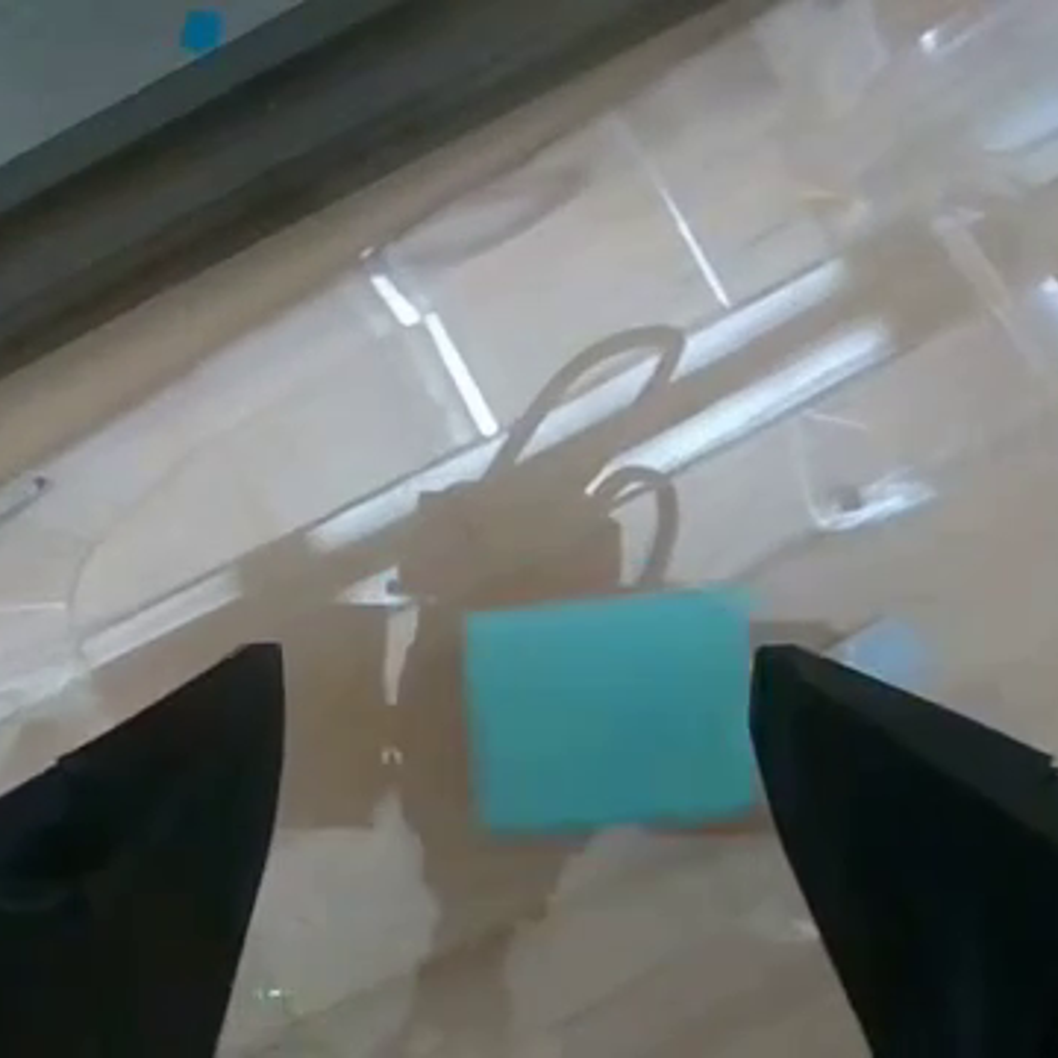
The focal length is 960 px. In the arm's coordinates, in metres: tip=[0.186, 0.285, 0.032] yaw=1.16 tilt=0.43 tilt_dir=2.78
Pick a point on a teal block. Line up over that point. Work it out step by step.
Teal block: at (606, 677)
Where the gripper would land: (507, 693)
Gap right in the image ≈ 0.013 m
Gap up in the image ≈ 0.002 m
Image right, in the arm's axes = (cos(yaw), sin(yaw)) = (cos(1.16), sin(1.16)) = (0.399, 0.917)
Image up, in the arm's axes = (-sin(yaw), cos(yaw)) = (-0.917, 0.399)
Move = gap right · image right + gap up · image up = 0.013 · (0.399, 0.917) + 0.002 · (-0.917, 0.399) = (0.003, 0.013) m
New position = tip + move = (0.186, 0.285) + (0.003, 0.013) = (0.189, 0.298) m
Distance to move = √(0.003² + 0.013²) = 0.013 m
Lined up already (within 0.02 m)? 0.013 < 0.02, so yes
